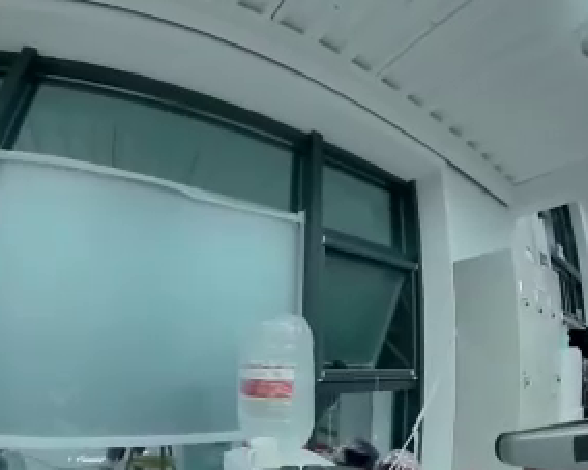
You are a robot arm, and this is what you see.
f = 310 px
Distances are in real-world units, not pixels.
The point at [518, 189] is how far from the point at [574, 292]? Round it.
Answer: Best guess: 4.6 meters.
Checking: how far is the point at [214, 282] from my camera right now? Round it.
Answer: That's 1.5 meters.
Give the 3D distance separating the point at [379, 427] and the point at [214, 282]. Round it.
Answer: 1.6 meters
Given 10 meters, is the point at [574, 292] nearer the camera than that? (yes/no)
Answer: yes
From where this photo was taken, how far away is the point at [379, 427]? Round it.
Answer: I'd say 2.0 meters.
